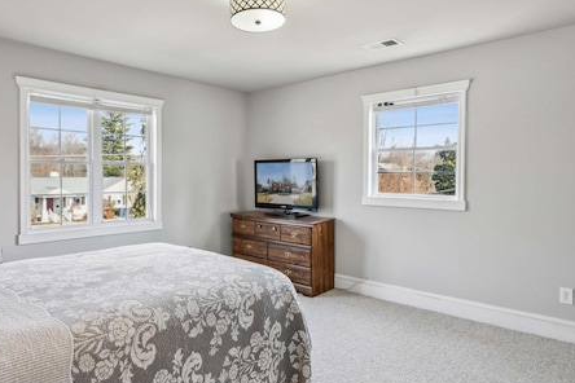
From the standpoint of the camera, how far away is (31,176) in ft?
11.3

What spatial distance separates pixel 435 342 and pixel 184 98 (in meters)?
3.68

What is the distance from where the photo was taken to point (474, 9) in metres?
2.73

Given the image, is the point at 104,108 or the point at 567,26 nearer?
the point at 567,26

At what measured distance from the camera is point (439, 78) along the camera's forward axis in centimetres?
373

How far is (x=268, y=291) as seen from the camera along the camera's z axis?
2150mm

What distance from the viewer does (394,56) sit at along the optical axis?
3812mm

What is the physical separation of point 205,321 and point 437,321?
8.23 ft

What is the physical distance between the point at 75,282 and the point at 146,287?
1.40 ft

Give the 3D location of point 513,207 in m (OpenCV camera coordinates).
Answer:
(1.93, 0.13, 3.37)

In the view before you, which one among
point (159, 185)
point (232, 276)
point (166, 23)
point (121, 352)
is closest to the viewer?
point (121, 352)

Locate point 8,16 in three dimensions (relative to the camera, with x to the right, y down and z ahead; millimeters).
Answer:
(-2055, -1292, 2694)

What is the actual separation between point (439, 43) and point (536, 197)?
5.08ft

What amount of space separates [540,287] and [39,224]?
14.6ft

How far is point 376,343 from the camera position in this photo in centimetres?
308

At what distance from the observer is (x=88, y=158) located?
3.84 metres

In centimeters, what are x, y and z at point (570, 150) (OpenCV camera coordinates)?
(221, -32, 309)

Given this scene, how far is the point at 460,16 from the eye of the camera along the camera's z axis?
9.32ft

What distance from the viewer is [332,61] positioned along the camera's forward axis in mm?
3953

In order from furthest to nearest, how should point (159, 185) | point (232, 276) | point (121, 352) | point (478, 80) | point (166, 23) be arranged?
point (159, 185), point (478, 80), point (166, 23), point (232, 276), point (121, 352)

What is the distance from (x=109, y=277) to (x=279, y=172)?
2.98 metres
